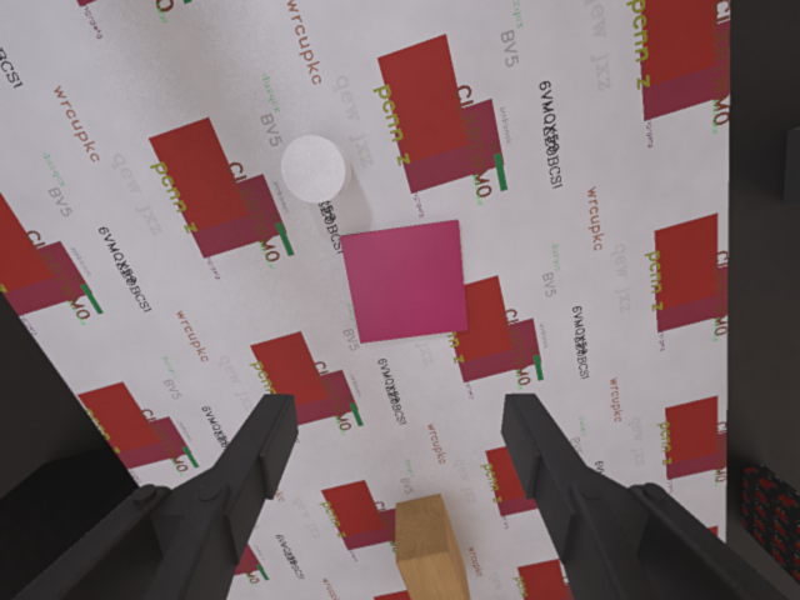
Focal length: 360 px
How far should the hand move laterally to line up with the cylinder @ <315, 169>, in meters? From here, 0.055 meters to the left.
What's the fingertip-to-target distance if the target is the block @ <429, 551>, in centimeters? The block @ <429, 551> is 26.7 centimeters away.
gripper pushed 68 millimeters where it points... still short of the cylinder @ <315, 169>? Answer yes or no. yes
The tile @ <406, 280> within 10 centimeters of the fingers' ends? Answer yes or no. no
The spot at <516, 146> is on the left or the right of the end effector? Confirmed: right.
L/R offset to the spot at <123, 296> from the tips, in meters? From here, 0.230 meters to the left.
